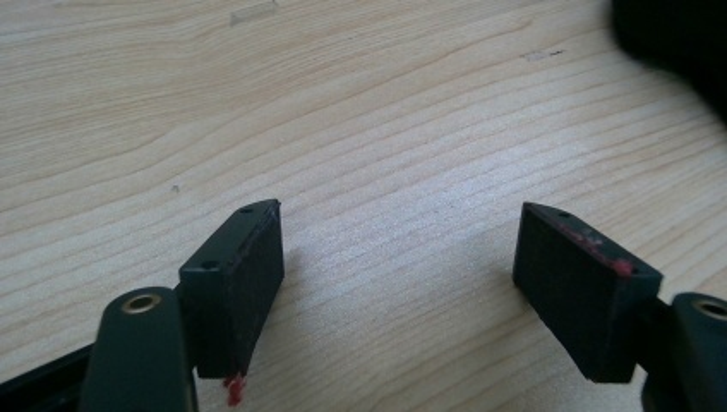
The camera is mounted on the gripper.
What's the range from the camera to pixel (84, 148)?
About 12.9 cm.
Pixel (335, 155) — depth?
About 12.9 cm.
How far do you reckon pixel (335, 155) is from pixel (547, 201)?
About 7.2 cm.
How far does pixel (302, 100) lie from the point of view of this shot?
About 14.1 cm.
How much farther from the viewer is pixel (302, 181) than pixel (561, 244)?
About 4.7 cm.
Camera-to-pixel (547, 201) range?
About 12.0 cm.
Along the viewing direction, how far away is pixel (415, 158)?
About 12.8 cm.
In three-dimensional space, how far apart are pixel (415, 158) and pixel (561, 244)?
About 6.2 cm.
